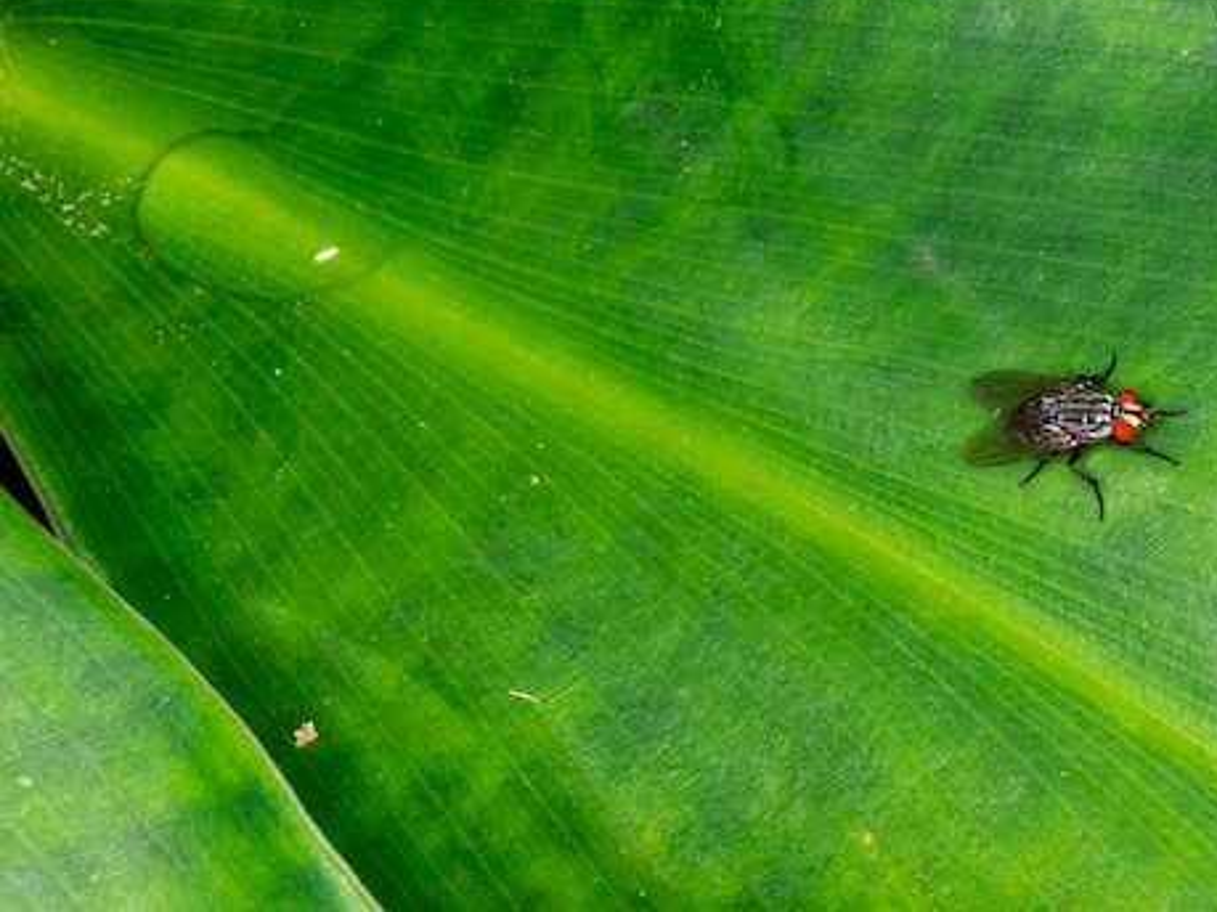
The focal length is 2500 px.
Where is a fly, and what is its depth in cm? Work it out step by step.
Position in the image: (1059, 420)
Endpoints: (971, 436), (1186, 412)
Span in pixels = √((1186 − 971)² + (436 − 412)²) = 216 px
Actual span ≈ 1.1 cm
Depth = focal length × actual span ÷ span in pixels = 2500 × 1.1 ÷ 216 = 12.7 cm
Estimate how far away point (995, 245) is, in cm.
13.2
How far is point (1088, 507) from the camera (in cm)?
12.9
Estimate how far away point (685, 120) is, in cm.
13.6
